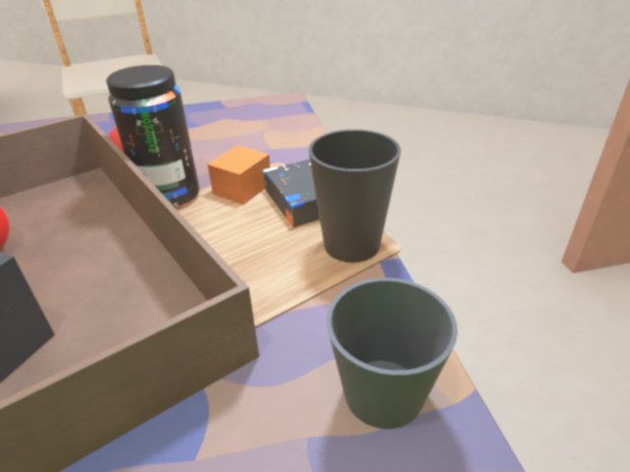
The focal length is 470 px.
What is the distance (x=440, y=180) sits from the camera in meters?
2.22

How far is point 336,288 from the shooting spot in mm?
435

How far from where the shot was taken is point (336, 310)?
31.5 cm

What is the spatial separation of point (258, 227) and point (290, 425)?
0.23 m

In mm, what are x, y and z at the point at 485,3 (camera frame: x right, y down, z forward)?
(891, -1214, 2477)

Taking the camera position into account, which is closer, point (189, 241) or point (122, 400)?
point (122, 400)

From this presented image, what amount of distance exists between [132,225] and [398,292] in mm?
322

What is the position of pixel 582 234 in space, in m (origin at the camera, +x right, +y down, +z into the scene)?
(0.900, -0.005, 1.599)

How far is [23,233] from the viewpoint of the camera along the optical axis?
51.2 centimetres

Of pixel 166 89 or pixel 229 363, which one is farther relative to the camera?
pixel 166 89

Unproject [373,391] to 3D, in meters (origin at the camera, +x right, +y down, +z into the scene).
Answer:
(0.036, 0.095, 0.288)

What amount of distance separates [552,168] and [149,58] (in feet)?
6.64

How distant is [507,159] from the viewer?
2359 mm

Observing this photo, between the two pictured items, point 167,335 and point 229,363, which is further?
point 229,363

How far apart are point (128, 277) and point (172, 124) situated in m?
0.16

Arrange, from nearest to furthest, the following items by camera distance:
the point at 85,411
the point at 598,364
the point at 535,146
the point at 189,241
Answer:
the point at 85,411
the point at 189,241
the point at 598,364
the point at 535,146

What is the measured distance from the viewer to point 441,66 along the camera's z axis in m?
2.74

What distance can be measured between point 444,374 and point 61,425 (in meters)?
0.26

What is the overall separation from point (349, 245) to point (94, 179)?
359 mm

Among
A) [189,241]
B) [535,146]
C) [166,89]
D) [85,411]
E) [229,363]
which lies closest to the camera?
[85,411]

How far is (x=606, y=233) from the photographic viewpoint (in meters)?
1.59

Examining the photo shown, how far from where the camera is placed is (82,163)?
0.61 meters

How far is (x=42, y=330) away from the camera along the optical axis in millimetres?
381
